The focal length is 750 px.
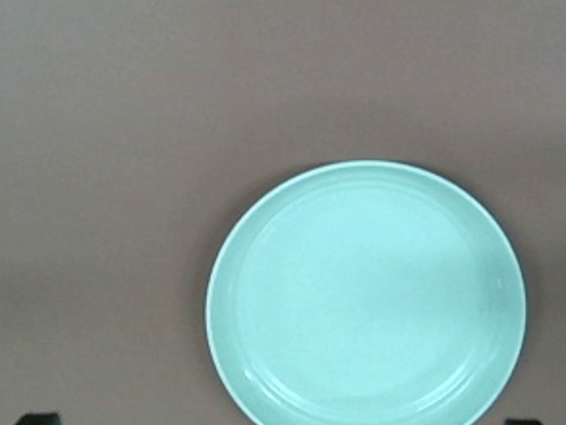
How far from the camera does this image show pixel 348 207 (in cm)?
46.9

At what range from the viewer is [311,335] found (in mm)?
492

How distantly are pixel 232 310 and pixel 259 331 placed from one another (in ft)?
0.08

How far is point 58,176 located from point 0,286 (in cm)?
8.4

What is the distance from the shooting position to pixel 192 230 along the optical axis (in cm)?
48.3

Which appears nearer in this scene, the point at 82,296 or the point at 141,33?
the point at 141,33

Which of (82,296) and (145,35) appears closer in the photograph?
(145,35)

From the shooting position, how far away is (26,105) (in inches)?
18.44

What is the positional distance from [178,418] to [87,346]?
0.253ft

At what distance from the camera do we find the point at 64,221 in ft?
1.59

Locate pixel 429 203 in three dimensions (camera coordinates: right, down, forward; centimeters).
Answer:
(9.2, -0.6, 46.2)

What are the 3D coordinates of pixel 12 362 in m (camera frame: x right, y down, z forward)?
(-0.177, 0.098, 0.512)

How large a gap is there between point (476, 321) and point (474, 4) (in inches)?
7.88

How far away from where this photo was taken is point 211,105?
18.21 inches

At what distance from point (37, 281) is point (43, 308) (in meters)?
0.02

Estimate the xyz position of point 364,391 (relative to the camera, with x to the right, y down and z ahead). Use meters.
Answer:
(0.054, 0.117, 0.500)

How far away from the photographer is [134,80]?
461mm

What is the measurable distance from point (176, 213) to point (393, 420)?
19.6 cm

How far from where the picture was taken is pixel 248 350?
0.49m

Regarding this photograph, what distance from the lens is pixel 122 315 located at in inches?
19.68

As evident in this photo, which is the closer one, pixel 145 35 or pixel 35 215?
pixel 145 35
